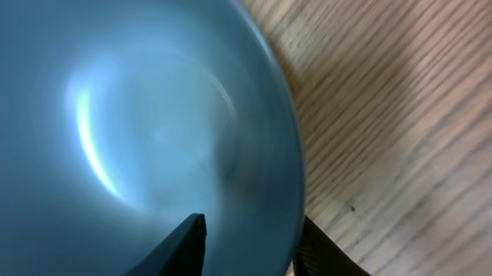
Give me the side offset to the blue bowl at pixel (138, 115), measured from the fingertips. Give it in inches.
Close to 2.4 inches left.
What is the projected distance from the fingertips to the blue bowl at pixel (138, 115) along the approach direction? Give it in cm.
About 6.5 centimeters, forward only.
